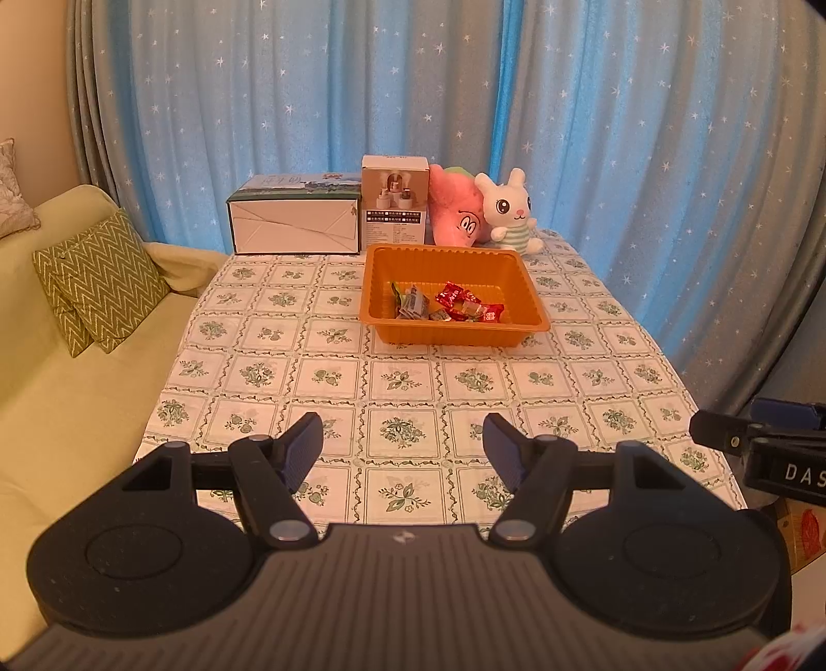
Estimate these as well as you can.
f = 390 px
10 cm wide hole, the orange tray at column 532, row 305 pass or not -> no
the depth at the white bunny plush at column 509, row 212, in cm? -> 74.0
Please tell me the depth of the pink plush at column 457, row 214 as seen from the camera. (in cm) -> 77.6
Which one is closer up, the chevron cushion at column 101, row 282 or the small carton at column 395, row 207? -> small carton
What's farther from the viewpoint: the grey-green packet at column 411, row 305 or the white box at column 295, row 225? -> white box
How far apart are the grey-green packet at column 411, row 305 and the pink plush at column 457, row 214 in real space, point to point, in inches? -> 11.7
